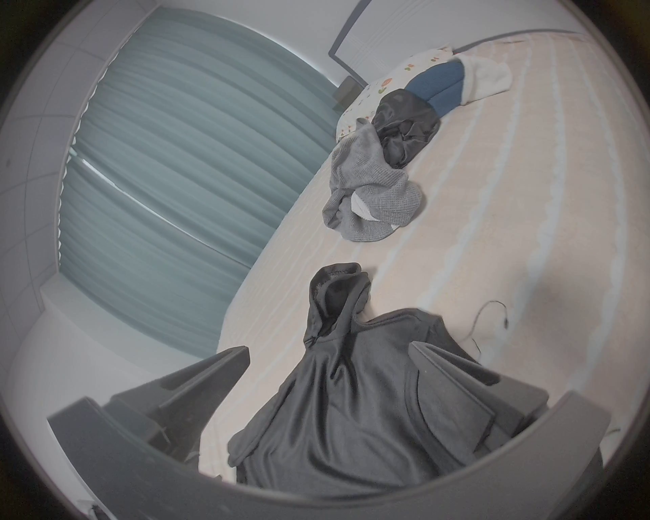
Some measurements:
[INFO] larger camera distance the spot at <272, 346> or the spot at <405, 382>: spot at <272, 346>
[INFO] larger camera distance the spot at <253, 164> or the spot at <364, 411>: spot at <253, 164>
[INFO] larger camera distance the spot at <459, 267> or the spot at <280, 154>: spot at <280, 154>
